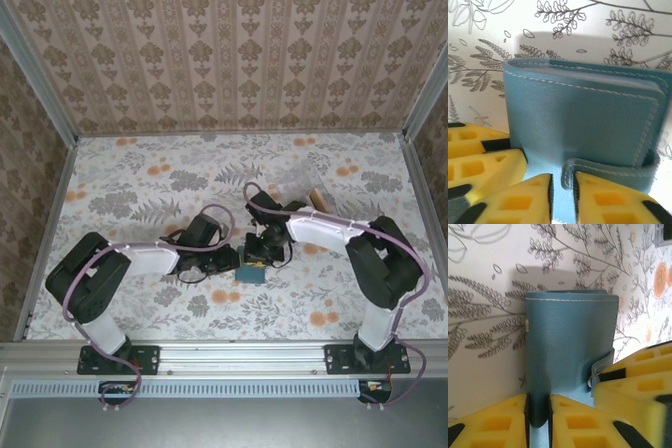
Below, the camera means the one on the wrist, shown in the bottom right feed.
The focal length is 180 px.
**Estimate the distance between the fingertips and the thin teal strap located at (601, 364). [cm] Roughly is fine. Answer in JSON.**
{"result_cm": 5}

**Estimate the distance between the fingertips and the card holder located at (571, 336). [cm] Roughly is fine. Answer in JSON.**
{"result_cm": 4}

